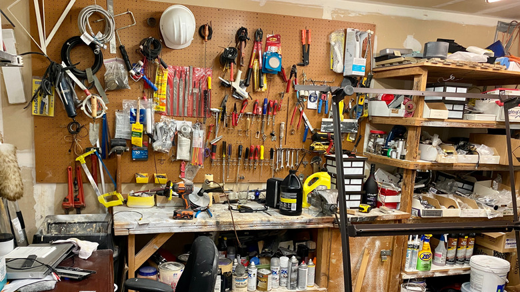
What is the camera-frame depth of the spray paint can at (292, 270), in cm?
241.0
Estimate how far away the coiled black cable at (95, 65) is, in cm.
235.4
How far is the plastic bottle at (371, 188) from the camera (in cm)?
261.9
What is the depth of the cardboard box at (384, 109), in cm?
273.4
